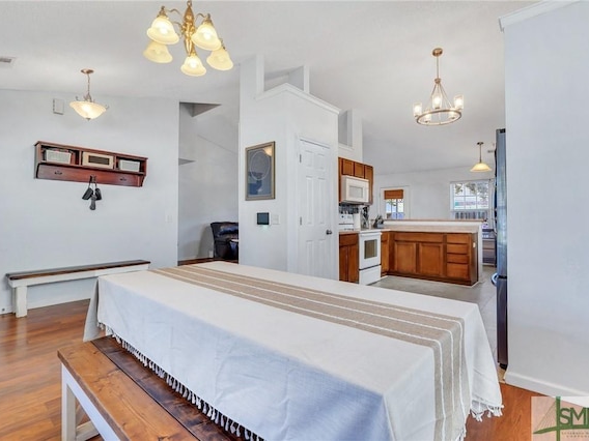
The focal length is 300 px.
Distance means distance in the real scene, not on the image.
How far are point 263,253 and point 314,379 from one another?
2.78 m

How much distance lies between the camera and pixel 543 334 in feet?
5.58

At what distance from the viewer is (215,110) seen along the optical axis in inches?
213

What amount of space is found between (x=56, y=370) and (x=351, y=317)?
2282 mm

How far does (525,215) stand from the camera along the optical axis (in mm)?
1778

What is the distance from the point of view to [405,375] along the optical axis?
1.97 ft

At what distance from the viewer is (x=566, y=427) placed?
1462 mm

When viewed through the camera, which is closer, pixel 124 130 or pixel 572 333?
pixel 572 333

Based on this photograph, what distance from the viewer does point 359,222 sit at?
205 inches

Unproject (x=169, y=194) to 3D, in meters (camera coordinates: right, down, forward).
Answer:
(-1.86, -0.40, 4.50)

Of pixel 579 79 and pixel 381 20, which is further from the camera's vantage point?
pixel 381 20

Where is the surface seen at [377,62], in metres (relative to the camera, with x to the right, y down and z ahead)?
(1.03, -1.93, 3.56)

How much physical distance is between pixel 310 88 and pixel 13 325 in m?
4.43

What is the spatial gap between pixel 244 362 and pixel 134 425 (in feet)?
1.37

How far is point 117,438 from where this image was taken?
0.90 metres

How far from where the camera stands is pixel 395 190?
376 inches

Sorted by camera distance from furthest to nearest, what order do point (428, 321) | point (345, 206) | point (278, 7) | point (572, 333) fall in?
point (345, 206) → point (278, 7) → point (572, 333) → point (428, 321)

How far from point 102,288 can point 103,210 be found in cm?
289

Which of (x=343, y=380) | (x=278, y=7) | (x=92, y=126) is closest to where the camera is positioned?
(x=343, y=380)

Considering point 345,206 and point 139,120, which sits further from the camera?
point 345,206

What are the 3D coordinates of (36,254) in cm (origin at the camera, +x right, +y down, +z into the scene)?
(-292, 38, 348)

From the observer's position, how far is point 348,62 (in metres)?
3.56

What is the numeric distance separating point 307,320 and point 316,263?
8.41ft
